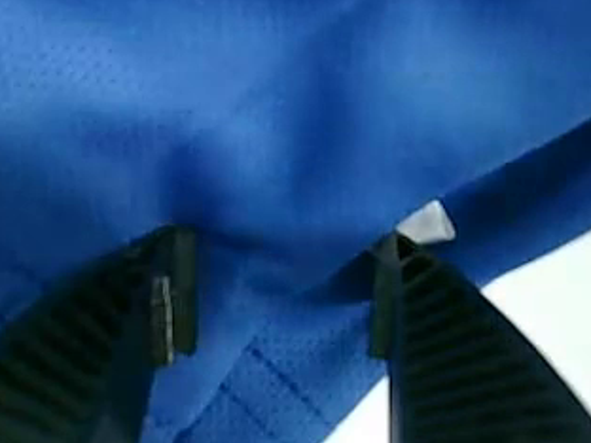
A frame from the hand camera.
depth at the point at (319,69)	123mm
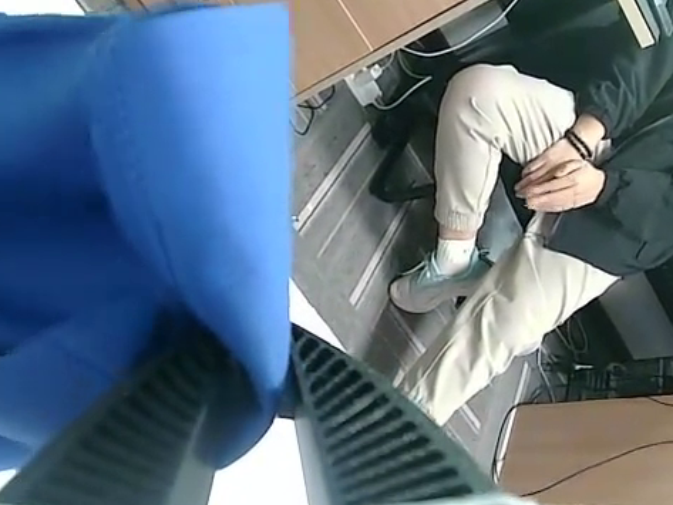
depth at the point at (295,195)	1443mm
